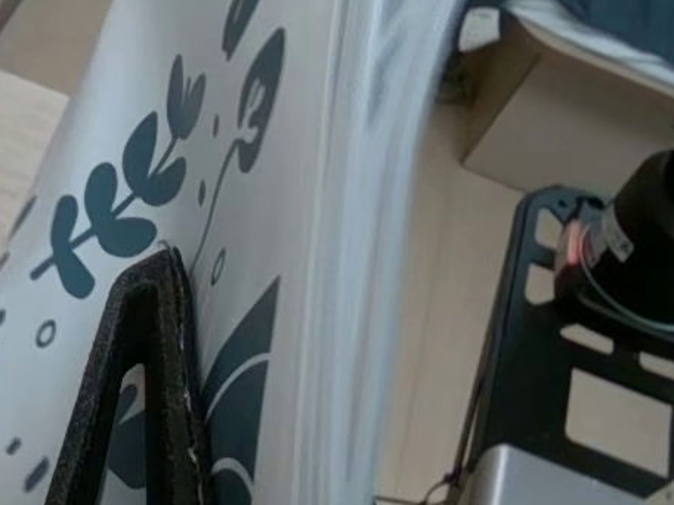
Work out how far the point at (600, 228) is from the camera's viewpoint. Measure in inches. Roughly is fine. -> 24 inches
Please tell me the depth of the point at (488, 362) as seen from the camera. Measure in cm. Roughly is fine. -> 59 centimeters
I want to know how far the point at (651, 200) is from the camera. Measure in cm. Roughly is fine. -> 58 centimeters
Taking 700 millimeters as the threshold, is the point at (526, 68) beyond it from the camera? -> Yes
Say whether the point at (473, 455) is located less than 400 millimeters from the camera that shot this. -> No
